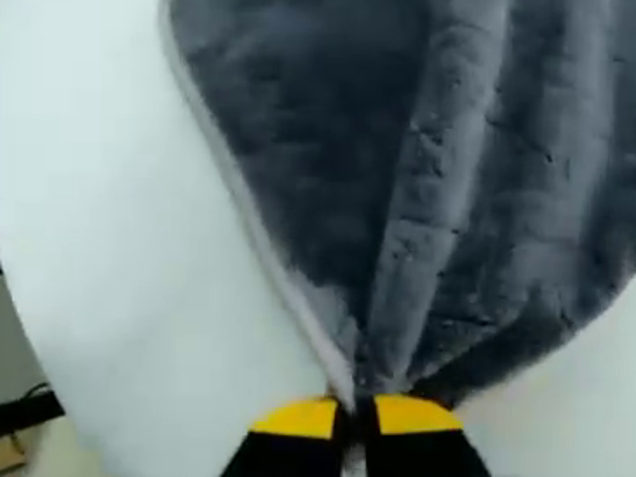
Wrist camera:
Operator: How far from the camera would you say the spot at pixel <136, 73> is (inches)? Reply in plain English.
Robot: In this image, the depth of the spot at pixel <136, 73> is roughly 8 in.
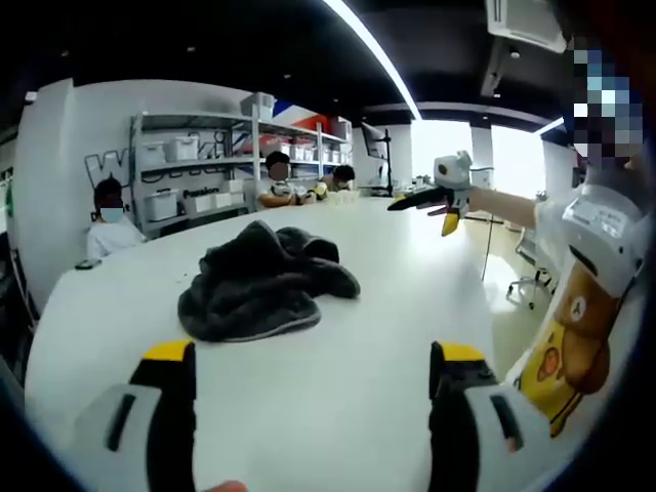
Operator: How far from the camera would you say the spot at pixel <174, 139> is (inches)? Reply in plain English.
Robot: In this image, the depth of the spot at pixel <174, 139> is roughly 60 in.
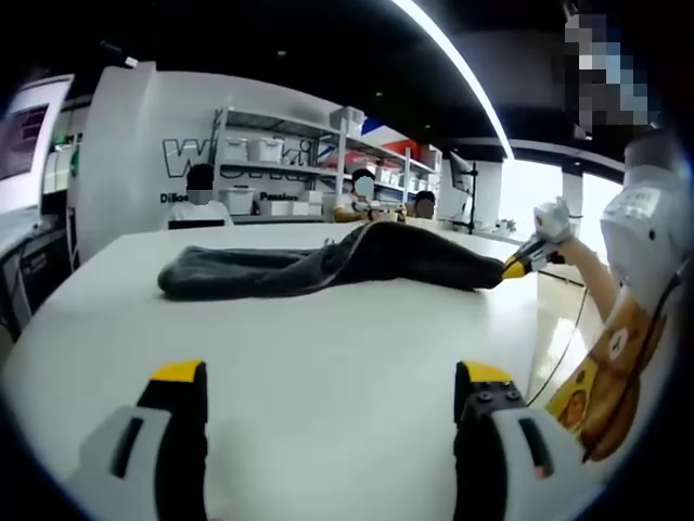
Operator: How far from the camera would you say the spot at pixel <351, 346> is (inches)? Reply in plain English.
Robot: In this image, the depth of the spot at pixel <351, 346> is roughly 9 in.
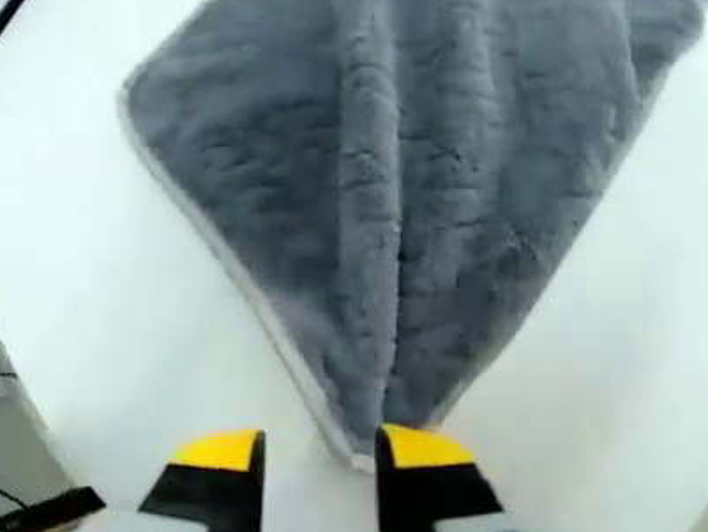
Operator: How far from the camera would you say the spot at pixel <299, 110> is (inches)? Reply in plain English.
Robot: In this image, the depth of the spot at pixel <299, 110> is roughly 6 in.
